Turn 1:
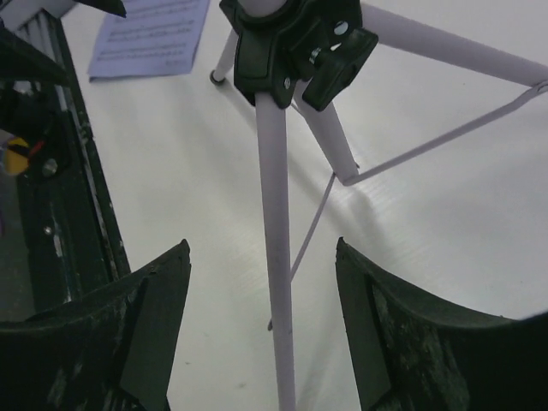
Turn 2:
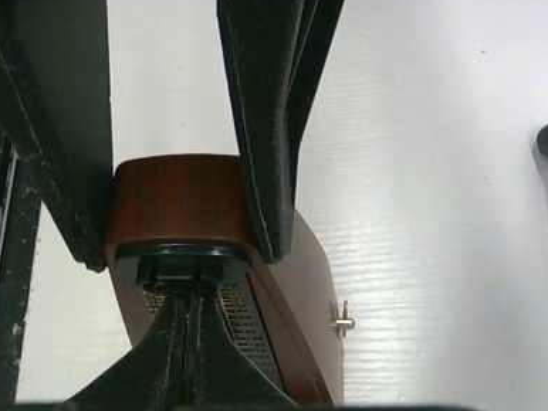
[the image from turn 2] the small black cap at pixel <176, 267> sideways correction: left: 0.3 centimetres
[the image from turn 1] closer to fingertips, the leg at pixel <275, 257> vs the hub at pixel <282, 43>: the leg
